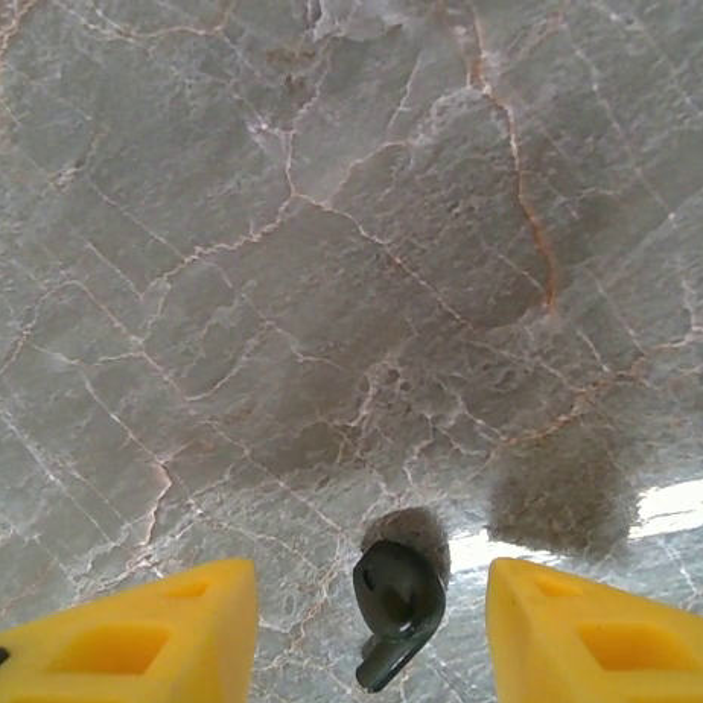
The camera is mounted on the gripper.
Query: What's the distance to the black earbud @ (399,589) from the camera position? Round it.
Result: About 10cm
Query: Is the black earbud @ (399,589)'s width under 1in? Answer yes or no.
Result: Yes
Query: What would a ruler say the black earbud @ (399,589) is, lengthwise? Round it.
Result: About 2cm
